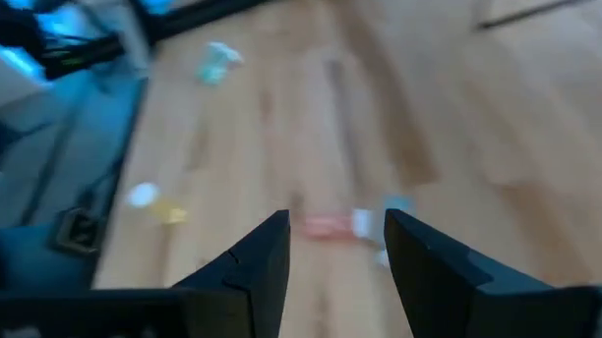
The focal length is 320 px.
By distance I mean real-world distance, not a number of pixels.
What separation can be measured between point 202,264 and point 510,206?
309 millimetres

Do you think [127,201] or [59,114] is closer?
[127,201]

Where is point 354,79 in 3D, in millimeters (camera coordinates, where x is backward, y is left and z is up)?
(-422, -72, 121)

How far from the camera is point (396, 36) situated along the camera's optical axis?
43.9 centimetres

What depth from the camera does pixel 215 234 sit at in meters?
0.359

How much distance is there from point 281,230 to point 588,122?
357mm

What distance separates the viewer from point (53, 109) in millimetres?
2358

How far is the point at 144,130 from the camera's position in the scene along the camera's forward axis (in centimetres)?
50.3

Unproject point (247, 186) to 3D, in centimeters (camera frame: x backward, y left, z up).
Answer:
(-38.2, 6.3, -2.0)

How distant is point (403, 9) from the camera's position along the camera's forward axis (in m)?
0.467

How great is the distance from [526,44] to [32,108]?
10.253 ft

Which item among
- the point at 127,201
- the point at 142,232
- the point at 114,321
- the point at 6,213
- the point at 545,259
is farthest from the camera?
the point at 6,213

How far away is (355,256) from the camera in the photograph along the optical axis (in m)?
0.298

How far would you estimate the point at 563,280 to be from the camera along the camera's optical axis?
9.37 inches

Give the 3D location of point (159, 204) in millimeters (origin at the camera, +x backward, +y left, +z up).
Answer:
(-359, 157, -40)

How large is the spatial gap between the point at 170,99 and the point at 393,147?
0.373 m

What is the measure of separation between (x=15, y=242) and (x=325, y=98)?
1.575 ft

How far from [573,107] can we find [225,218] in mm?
384

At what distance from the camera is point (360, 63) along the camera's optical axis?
1.427ft

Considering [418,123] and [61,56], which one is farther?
[61,56]

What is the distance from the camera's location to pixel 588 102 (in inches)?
11.98

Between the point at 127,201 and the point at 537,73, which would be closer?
the point at 537,73

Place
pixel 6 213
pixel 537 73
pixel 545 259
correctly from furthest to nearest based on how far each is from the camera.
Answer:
pixel 6 213, pixel 537 73, pixel 545 259
